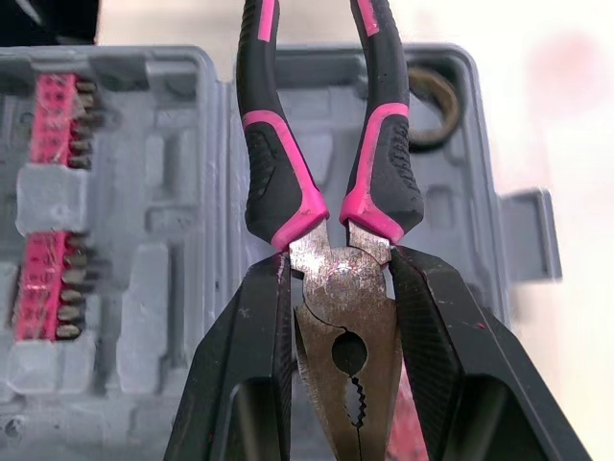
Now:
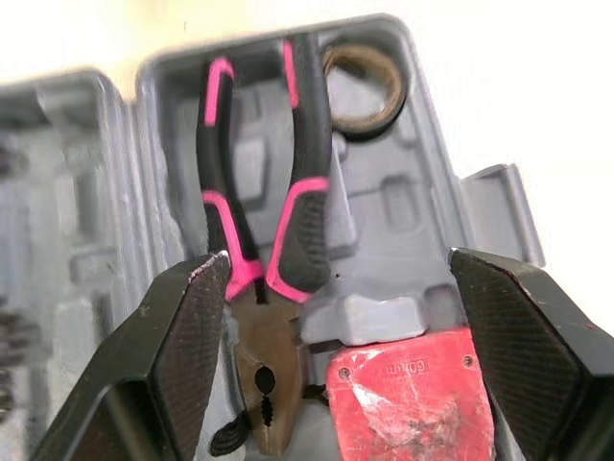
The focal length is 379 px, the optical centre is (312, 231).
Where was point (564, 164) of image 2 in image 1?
[582, 200]
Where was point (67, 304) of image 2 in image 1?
[147, 247]
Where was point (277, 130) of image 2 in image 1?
[347, 128]
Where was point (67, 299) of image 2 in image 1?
[147, 242]
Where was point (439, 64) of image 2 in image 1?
[491, 98]
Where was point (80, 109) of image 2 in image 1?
[180, 80]
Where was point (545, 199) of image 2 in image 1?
[562, 226]
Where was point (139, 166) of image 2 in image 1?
[226, 138]
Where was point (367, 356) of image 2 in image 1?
hidden
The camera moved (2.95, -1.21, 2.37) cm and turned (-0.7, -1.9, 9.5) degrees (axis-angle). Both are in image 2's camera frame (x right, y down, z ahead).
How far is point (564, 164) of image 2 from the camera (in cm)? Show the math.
Match in image 1: (582, 200)
Lens distortion: small
Without the rotation = (582, 200) rotated by (0.7, 1.9, -9.5) degrees = (592, 148)
Shift in x = 592 - 564 = 28 px
Pixels from centre = 592 - 312 = 280 px
Depth = (focal length * move right - pixels from centre * move ahead) / shift = (379 * 2.95 - 280 * 2.37) / 28 = (1118.05 - 663.6) / 28 = 454.45 / 28 = 16.2 cm
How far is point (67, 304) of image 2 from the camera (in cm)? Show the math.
Match in image 1: (147, 247)
Lens distortion: small
Without the rotation = (147, 247) rotated by (0.7, 1.9, -9.5) degrees = (166, 268)
Shift in x = 166 - 67 = 99 px
Pixels from centre = 166 - 312 = -146 px
Depth = (focal length * move right - pixels from centre * move ahead) / shift = (379 * 2.95 - (-146) * 2.37) / 99 = (1118.05 - (-346.02)) / 99 = 1464.07 / 99 = 14.8 cm
